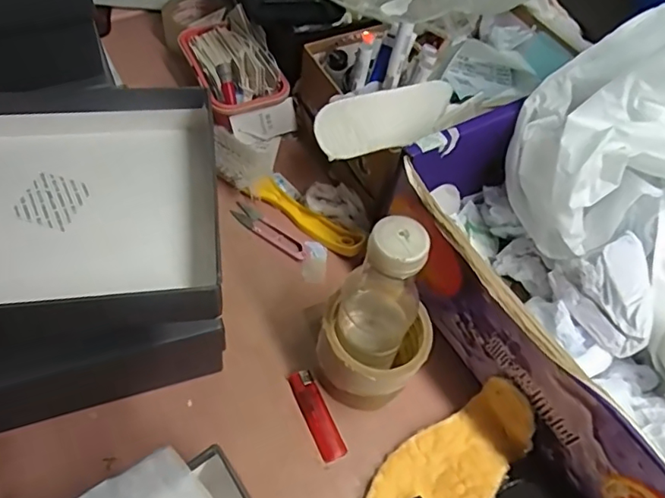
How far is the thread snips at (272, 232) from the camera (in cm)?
59.1
